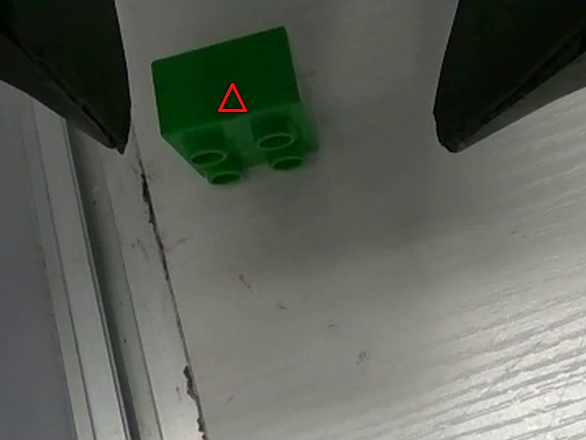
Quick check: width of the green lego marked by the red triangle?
1.3 inches
